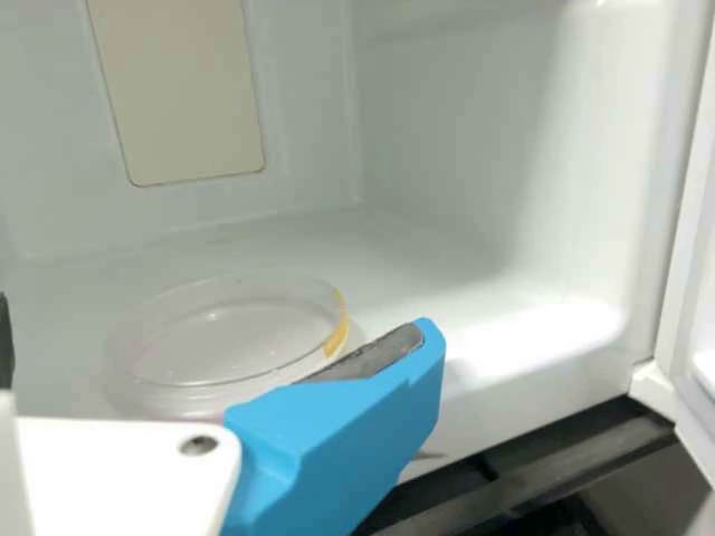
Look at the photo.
Is the spot at (266, 246) less than 28 centimetres from the camera? (Y/N)
Answer:
N
Which is the more distant of the spot at (488, 197) and the spot at (543, 388)?
Answer:
the spot at (488, 197)
Report the depth value at the spot at (192, 58). No need to be exact.
Answer:
36 centimetres
The spot at (222, 114) vs the spot at (680, 430): is the first one farther from the camera? (Y/N)
Answer:
Y
How far from the camera would you say the spot at (307, 53) is? No need to be exact.
Answer:
38 centimetres
Estimate how far the spot at (307, 53) lies from the spot at (488, 197) in the physical scene. No need to be exact.
Answer:
19 centimetres
How far do you reckon the spot at (266, 246) is from the spot at (543, 388)? No need to be exact.
Answer:
21 centimetres
